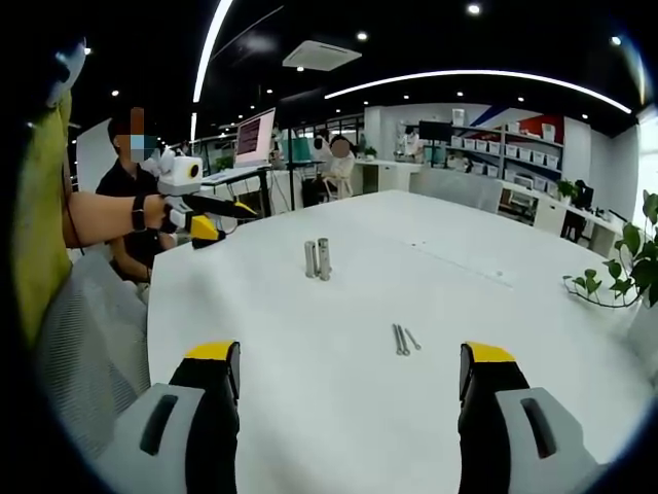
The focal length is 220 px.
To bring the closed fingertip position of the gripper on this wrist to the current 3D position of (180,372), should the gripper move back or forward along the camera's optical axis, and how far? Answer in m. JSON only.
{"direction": "back", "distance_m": 0.039}

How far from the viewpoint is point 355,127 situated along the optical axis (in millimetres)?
5557

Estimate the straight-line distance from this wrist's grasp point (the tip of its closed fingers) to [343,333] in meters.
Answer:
0.151

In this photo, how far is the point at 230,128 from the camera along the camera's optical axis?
4.673 m

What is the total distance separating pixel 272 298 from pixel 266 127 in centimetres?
73.2

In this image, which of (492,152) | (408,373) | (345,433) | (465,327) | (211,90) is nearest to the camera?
(345,433)

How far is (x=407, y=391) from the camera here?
0.610 feet

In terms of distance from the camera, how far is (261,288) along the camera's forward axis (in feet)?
1.184

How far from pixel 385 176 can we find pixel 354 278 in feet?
11.343

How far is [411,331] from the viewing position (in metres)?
0.266

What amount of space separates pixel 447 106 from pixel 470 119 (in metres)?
0.673

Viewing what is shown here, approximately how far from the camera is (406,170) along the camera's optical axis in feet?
11.522

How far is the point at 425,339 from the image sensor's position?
251 millimetres

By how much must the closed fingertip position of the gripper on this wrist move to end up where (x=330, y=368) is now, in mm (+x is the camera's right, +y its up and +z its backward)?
(-15, -71, -94)

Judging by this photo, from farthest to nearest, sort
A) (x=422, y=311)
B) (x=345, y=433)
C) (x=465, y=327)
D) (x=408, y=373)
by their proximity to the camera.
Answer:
(x=422, y=311) > (x=465, y=327) > (x=408, y=373) > (x=345, y=433)

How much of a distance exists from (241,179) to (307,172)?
1.808 m

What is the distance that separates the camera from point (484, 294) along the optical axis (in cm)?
32.1

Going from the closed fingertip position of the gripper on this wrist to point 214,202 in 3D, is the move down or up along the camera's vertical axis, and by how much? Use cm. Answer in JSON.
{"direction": "up", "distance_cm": 14.5}

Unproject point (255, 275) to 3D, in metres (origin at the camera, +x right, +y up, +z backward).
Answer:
(-0.166, -0.048, -0.403)

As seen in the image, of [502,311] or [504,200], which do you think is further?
[504,200]

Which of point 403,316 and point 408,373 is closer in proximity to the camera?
point 408,373

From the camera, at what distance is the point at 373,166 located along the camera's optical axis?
3.872m

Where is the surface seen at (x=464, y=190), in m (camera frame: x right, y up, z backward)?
(0.621, 0.300, -0.937)

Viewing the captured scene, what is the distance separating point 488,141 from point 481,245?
5.073 meters

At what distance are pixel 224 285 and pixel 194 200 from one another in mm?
168

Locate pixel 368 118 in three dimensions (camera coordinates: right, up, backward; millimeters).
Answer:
(821, 3829, -5457)

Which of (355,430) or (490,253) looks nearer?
(355,430)
